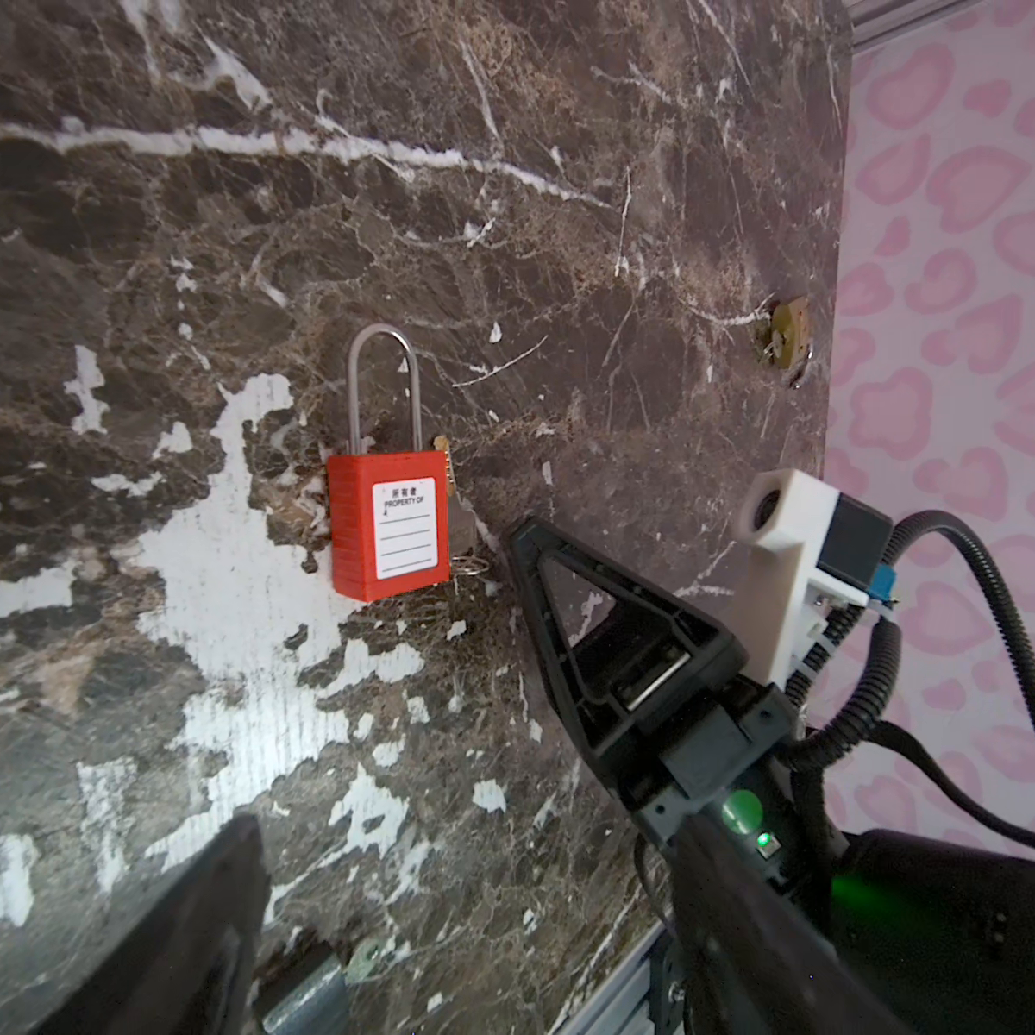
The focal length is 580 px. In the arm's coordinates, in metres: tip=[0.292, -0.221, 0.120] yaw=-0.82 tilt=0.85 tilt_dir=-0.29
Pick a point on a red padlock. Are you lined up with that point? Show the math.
Red padlock: pixel (391, 536)
Spot straight below the gripper: (193, 678)
Gap right in the image ≈ 0.056 m
Gap up in the image ≈ 0.037 m
Image right, in the arm's axes = (cos(yaw), sin(yaw)) = (cos(-0.82), sin(-0.82)) = (0.682, -0.731)
Image up, in the arm's axes = (-sin(yaw), cos(yaw)) = (0.731, 0.682)
Move = gap right × image right + gap up × image up = 0.056 × (0.682, -0.731) + 0.037 × (0.731, 0.682) = (0.065, -0.016) m
Goal = tip + move = (0.292, -0.221) + (0.065, -0.016) = (0.357, -0.237) m
Length of the move = √(0.065² + (-0.016)²) = 0.067 m
Lined up (within 0.02 m)? 0.067 ≥ 0.02, so no
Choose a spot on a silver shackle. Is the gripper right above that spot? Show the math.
Silver shackle: pixel (379, 329)
Spot straight below the gripper: (193, 678)
Gap right in the image ≈ 0.058 m
Gap up in the image ≈ 0.102 m
Image right, in the arm's axes = (cos(yaw), sin(yaw)) = (cos(-0.82), sin(-0.82)) = (0.682, -0.731)
Image up, in the arm's axes = (-sin(yaw), cos(yaw)) = (0.731, 0.682)
Move = gap right × image right + gap up × image up = 0.058 × (0.682, -0.731) + 0.102 × (0.731, 0.682) = (0.114, 0.027) m
Goal = tip + move = (0.292, -0.221) + (0.114, 0.027) = (0.406, -0.194) m
Length of the move = √(0.114² + 0.027²) = 0.117 m
Lined up (within 0.02 m)? 0.117 ≥ 0.02, so no
